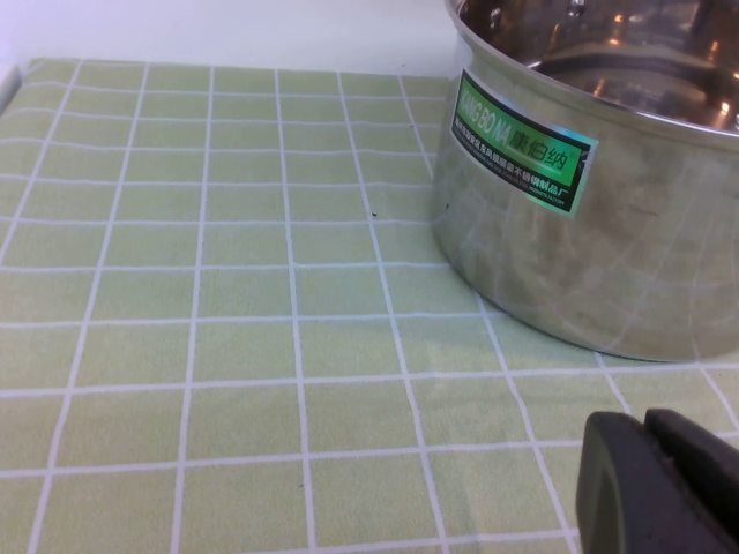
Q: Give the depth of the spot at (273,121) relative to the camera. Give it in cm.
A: 52.6 cm.
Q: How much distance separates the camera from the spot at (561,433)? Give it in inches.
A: 12.5 in.
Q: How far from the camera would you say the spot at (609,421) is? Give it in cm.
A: 10.5 cm.
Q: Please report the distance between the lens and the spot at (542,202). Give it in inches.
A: 12.6 in.
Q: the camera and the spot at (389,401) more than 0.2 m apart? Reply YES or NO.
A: YES.
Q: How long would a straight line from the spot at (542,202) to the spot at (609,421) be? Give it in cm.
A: 22.7 cm.
